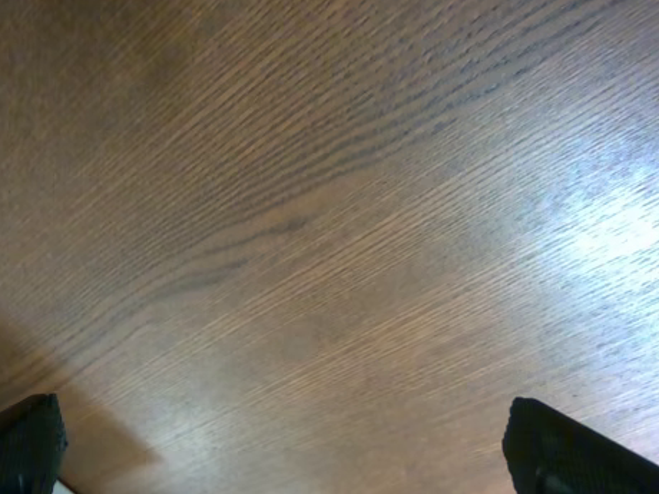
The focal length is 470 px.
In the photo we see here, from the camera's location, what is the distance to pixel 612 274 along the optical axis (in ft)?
0.76

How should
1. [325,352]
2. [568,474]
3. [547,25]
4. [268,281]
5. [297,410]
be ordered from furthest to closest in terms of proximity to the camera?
[297,410], [325,352], [268,281], [547,25], [568,474]

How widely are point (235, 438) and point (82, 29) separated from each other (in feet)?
0.78

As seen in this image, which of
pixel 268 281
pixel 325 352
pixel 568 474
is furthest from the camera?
pixel 325 352

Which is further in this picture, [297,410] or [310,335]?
[297,410]

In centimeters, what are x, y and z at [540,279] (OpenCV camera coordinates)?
(9.9, 1.6, 23.1)

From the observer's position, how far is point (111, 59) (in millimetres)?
179

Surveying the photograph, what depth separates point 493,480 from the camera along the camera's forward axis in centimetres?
30.1

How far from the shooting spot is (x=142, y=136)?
0.636 ft

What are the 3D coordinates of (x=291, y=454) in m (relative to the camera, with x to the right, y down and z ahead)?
(-0.024, 0.131, 0.290)

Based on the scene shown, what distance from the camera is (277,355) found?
0.828ft

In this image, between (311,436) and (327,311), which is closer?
(327,311)

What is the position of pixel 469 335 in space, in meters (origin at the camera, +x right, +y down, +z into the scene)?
(0.071, 0.046, 0.247)

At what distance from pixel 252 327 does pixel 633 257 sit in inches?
7.22

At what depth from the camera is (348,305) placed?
9.34 inches

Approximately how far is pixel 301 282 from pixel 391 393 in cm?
8.8

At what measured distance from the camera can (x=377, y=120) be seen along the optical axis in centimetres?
19.4

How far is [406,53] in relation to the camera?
0.18 m

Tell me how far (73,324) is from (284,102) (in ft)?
0.55

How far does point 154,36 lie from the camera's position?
17.6 cm

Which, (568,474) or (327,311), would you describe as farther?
(327,311)

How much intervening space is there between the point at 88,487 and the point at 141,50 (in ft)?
0.97

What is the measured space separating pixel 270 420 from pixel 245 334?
6.6 cm
